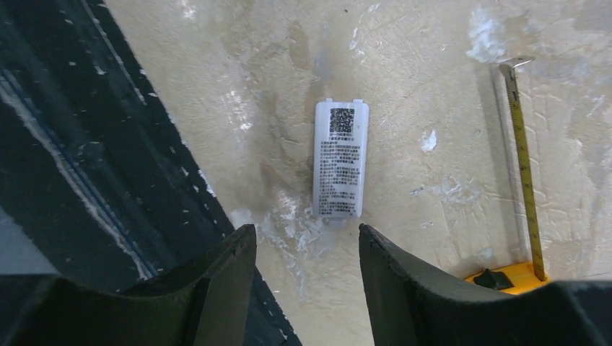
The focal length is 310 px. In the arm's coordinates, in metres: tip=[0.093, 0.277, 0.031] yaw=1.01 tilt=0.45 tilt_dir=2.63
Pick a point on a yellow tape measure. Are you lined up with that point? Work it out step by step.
Yellow tape measure: pixel (511, 64)
Going straight down, the gripper lands at: (308, 215)
Offset right in the picture ≈ 0.081 m
Offset up in the picture ≈ 0.076 m
Picture right, in the arm's axes = (cos(yaw), sin(yaw)) = (cos(1.01), sin(1.01)) = (0.532, 0.847)
Picture up, in the arm's axes = (-sin(yaw), cos(yaw)) = (-0.847, 0.532)
Move = offset right * picture right + offset up * picture up = 0.081 * (0.532, 0.847) + 0.076 * (-0.847, 0.532) = (-0.021, 0.109) m
New position = tip + move = (0.093, 0.277) + (-0.021, 0.109) = (0.072, 0.386) m
Length of the move = sqrt((-0.021)^2 + 0.109^2) = 0.111 m
Lined up (within 0.02 m)? 0.111 >= 0.02, so no
